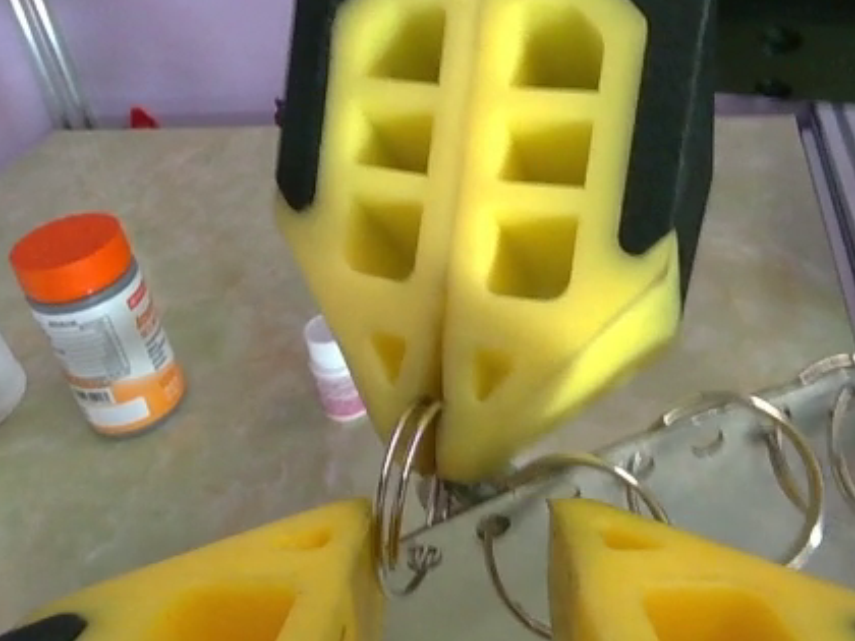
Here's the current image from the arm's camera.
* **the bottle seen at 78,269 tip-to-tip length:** 4.5 inches
